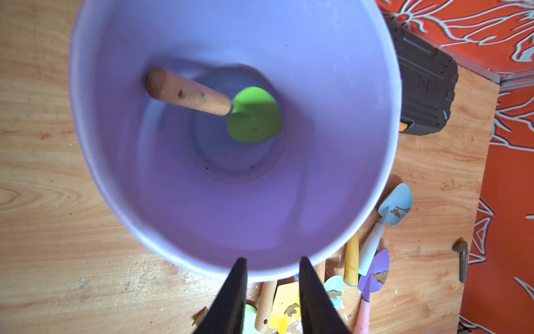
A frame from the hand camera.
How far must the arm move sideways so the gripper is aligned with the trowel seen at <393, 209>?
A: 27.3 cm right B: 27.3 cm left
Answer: A
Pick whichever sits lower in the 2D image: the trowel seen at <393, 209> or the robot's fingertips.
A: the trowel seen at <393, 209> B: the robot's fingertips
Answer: B
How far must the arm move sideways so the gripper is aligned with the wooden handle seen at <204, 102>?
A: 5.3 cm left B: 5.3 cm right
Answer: A
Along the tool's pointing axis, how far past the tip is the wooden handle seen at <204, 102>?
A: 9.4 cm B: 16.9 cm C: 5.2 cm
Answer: A
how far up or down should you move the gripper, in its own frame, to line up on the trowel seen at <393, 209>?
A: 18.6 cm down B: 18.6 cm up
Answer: A
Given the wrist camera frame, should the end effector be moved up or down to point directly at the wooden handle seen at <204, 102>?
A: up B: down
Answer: A
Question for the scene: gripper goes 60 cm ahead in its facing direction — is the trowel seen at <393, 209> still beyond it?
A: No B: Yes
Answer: A
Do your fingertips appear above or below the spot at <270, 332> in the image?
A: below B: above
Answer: B
